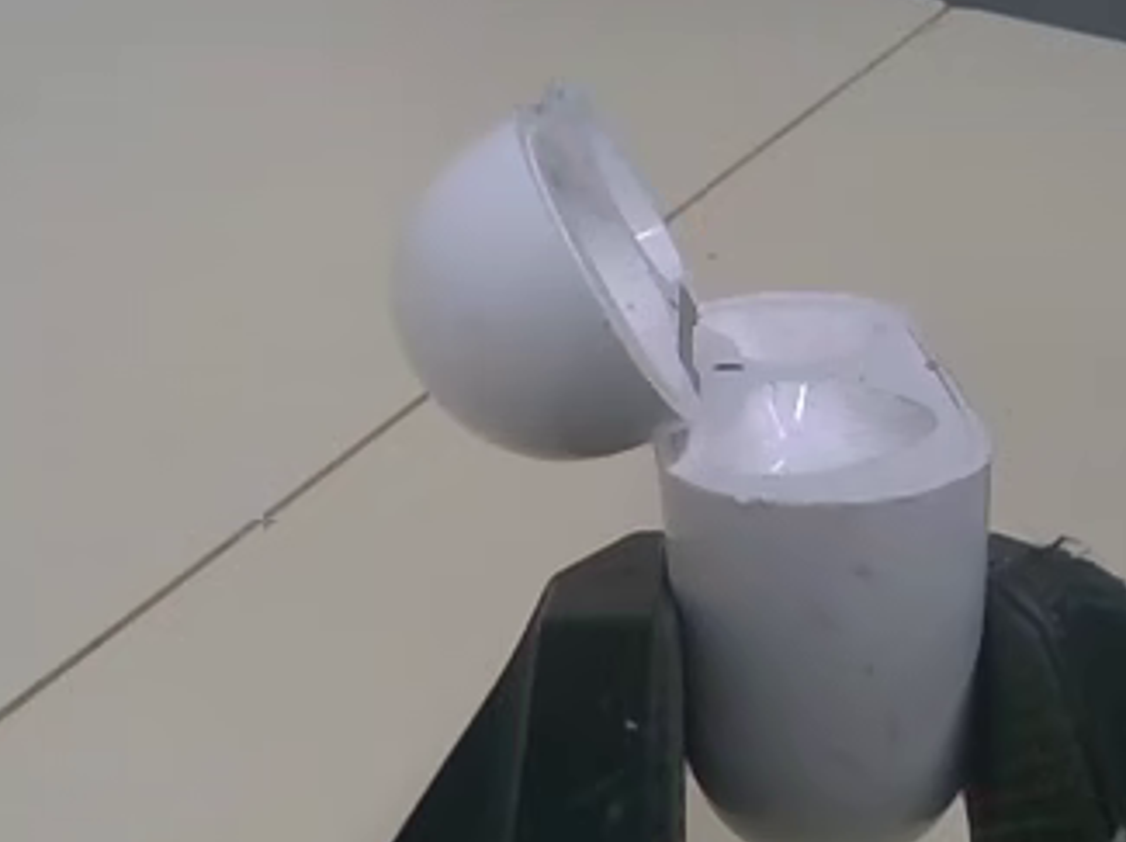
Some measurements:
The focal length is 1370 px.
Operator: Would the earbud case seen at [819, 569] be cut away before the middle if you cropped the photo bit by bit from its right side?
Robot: yes
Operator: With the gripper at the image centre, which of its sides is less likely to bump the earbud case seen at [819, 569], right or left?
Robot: left
